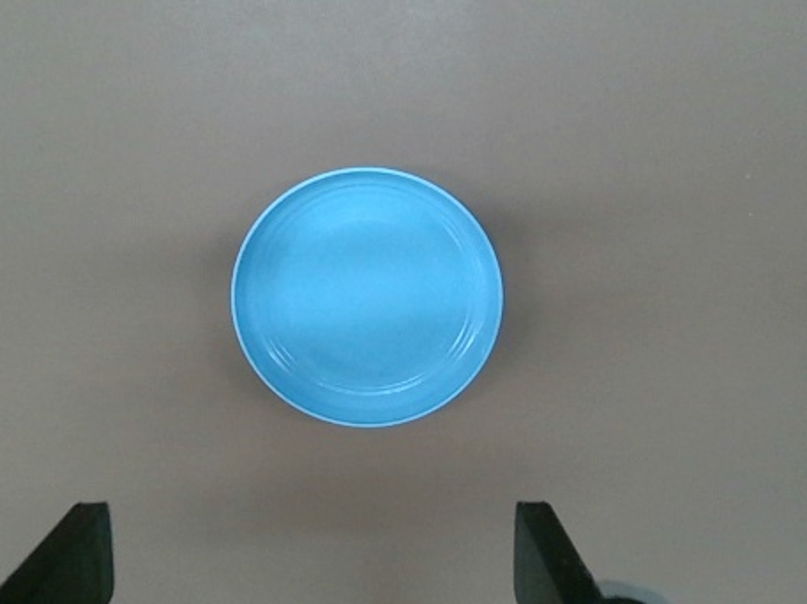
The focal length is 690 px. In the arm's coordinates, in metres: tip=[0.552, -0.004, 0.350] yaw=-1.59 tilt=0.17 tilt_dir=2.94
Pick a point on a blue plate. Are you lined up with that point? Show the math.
Blue plate: at (366, 281)
Where the gripper would land: (359, 220)
Offset right in the image ≈ 0.005 m
Offset up in the image ≈ -0.046 m
Image right, in the arm's axes = (cos(yaw), sin(yaw)) = (cos(-1.59), sin(-1.59)) = (-0.019, -1.000)
Image up, in the arm's axes = (-sin(yaw), cos(yaw)) = (1.000, -0.019)
Move = offset right · image right + offset up · image up = 0.005 · (-0.019, -1.000) + (-0.046) · (1.000, -0.019) = (-0.046, -0.004) m
Goal = tip + move = (0.552, -0.004) + (-0.046, -0.004) = (0.506, -0.008) m
Distance to move = √((-0.046)² + (-0.004)²) = 0.046 m
Lined up (within 0.02 m)? 0.046 ≥ 0.02, so no
